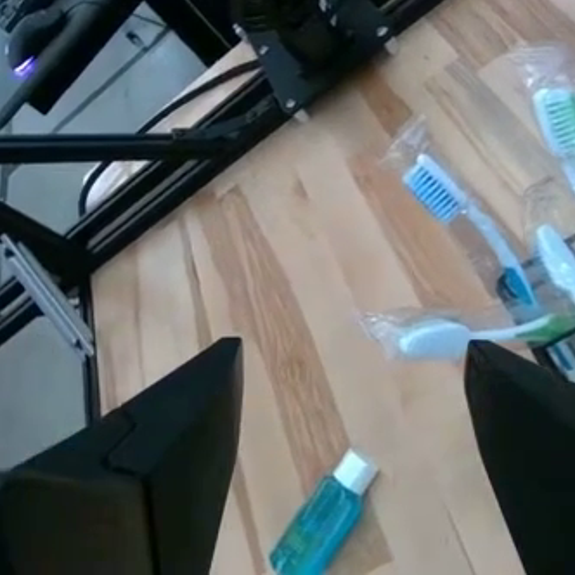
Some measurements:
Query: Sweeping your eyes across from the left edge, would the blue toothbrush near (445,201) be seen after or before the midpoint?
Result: After
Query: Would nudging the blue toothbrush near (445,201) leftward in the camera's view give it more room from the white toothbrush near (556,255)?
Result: Yes
